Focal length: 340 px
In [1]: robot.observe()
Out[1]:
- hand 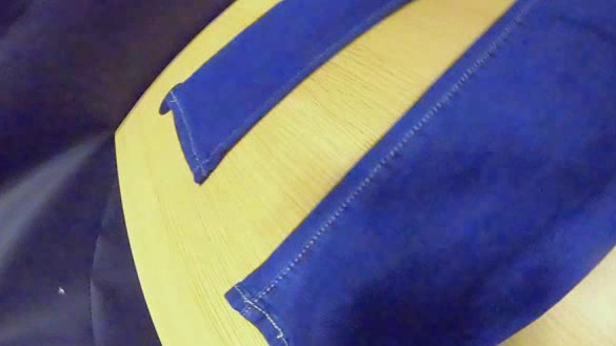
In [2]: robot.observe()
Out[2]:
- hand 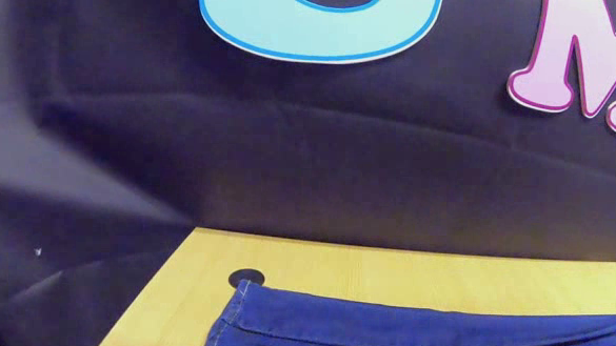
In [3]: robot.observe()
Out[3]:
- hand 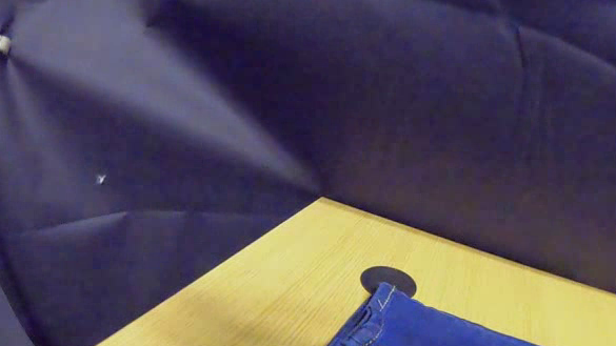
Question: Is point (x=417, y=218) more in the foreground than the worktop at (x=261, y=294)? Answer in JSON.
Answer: {"result": false}

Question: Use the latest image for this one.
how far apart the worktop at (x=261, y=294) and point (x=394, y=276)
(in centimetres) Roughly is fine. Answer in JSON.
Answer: {"result_cm": 13}

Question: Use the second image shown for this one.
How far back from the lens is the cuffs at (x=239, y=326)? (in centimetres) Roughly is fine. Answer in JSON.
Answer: {"result_cm": 37}

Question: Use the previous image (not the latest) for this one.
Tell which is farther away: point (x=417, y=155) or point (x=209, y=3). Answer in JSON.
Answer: {"result": "point (x=417, y=155)"}

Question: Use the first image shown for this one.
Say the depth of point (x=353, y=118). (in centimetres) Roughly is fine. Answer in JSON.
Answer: {"result_cm": 23}

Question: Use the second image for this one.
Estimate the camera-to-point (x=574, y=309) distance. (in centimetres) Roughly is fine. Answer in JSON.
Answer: {"result_cm": 38}

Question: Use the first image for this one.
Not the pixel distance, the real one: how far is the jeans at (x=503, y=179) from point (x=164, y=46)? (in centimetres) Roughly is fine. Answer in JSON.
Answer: {"result_cm": 50}

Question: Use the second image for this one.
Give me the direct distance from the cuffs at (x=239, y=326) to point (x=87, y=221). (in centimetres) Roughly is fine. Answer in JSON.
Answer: {"result_cm": 38}

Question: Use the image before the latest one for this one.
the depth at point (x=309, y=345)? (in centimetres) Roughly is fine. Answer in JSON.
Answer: {"result_cm": 35}

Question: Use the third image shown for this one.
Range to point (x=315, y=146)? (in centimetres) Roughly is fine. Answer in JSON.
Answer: {"result_cm": 40}

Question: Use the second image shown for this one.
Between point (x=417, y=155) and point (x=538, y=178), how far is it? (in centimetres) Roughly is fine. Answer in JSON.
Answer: {"result_cm": 21}

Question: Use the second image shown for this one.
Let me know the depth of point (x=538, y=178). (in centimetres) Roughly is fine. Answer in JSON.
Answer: {"result_cm": 43}

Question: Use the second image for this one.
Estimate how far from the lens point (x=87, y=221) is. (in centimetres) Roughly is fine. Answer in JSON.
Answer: {"result_cm": 52}

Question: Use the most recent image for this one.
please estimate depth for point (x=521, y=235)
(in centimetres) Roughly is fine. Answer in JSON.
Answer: {"result_cm": 32}

